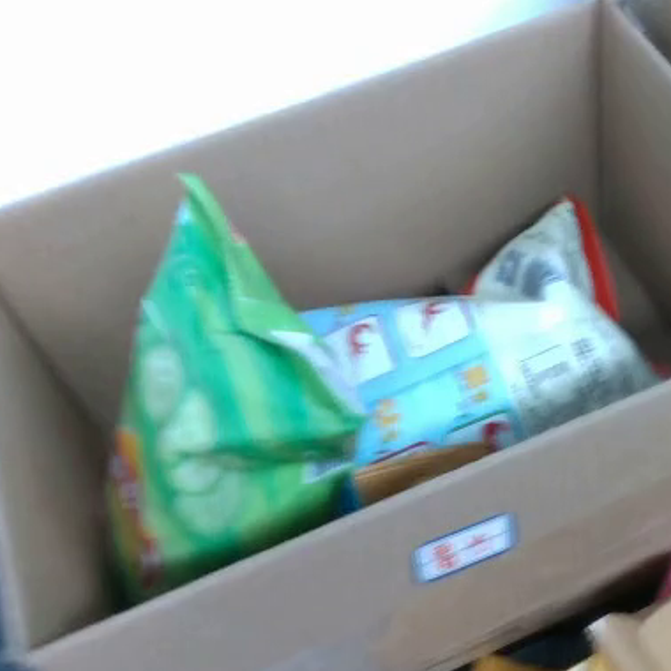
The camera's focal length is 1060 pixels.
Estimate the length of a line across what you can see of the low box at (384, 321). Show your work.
True size ≈ 25.1 cm
Edges: (308, 104), (499, 645)
Apparent size = √((499 - 308)² + (645 - 104)²) = 574 px
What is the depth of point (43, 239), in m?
0.459
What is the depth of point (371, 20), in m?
0.530
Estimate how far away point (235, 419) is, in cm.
39.0
